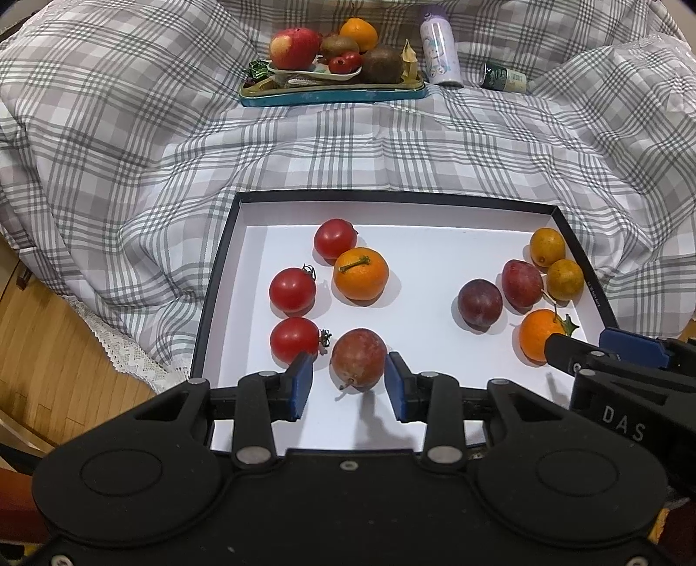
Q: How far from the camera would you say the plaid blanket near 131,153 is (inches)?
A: 13.7 in
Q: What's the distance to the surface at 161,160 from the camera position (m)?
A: 0.385 m
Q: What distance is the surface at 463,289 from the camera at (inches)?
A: 9.9 in
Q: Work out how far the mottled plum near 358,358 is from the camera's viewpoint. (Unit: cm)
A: 20.9 cm
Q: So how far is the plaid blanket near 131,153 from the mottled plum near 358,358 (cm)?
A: 41.2 cm
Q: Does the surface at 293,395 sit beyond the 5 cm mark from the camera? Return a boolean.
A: True
